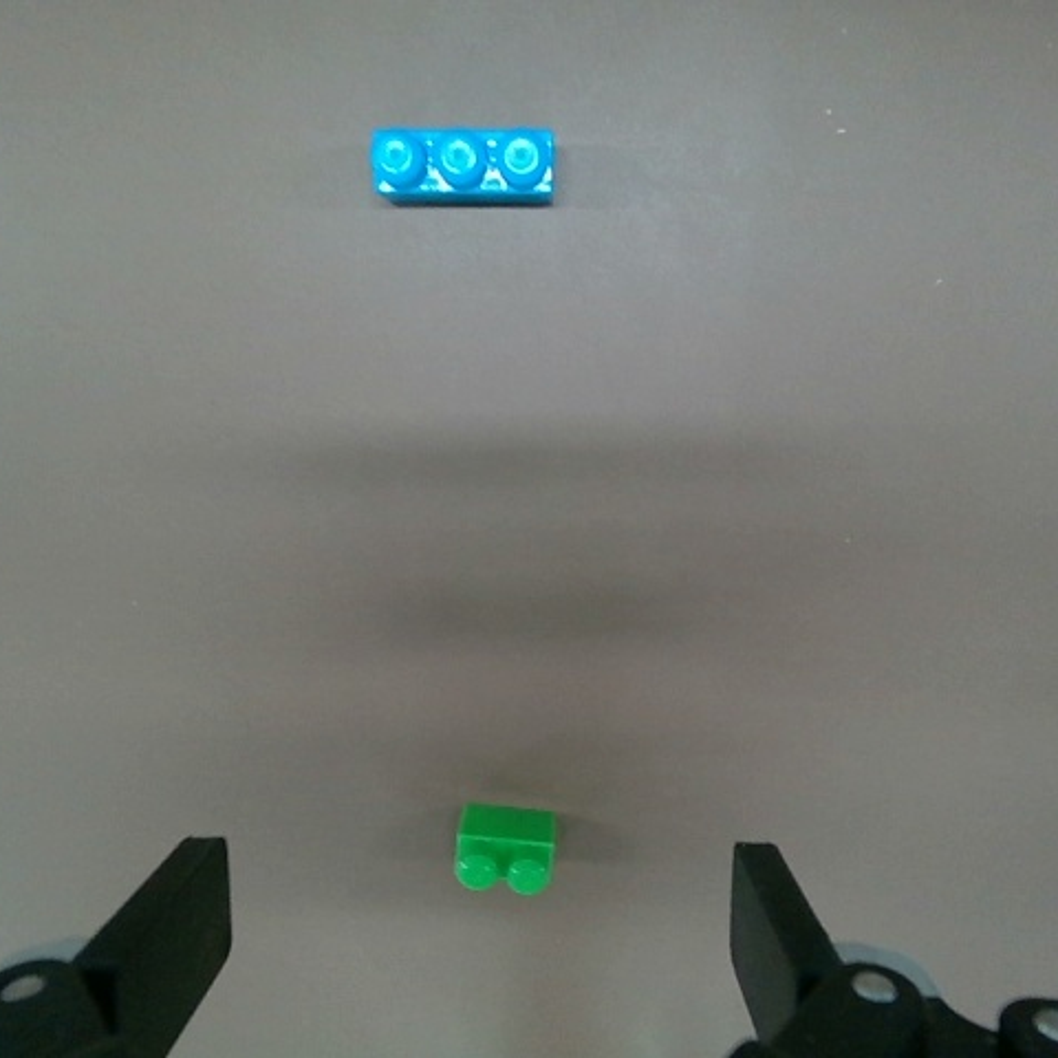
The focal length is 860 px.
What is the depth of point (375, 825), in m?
0.595
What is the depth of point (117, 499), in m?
0.535
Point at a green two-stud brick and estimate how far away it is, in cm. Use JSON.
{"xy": [505, 847], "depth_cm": 54.8}
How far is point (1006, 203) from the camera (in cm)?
47.8
